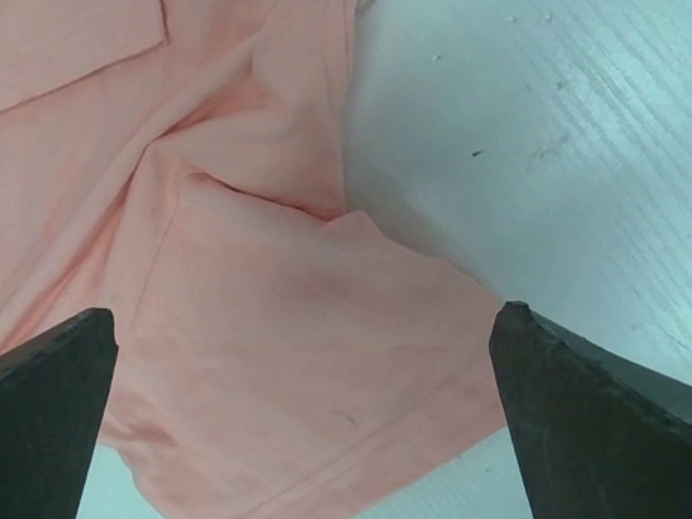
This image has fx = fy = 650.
(1) Let me know the depth of point x=274, y=340. No need to be exact.
Solution: About 28 cm
(2) How far off is point x=319, y=482 from whoever took this picture? No need to be exact.
Solution: About 29 cm
(3) What's the camera's distance to point x=295, y=254? No need to be exact.
Solution: About 27 cm
(4) Point x=75, y=109 is how far from the camera? No need to be exact.
Solution: About 28 cm
(5) Pick the farther one: point x=640, y=483 or point x=217, y=14.
Solution: Point x=217, y=14
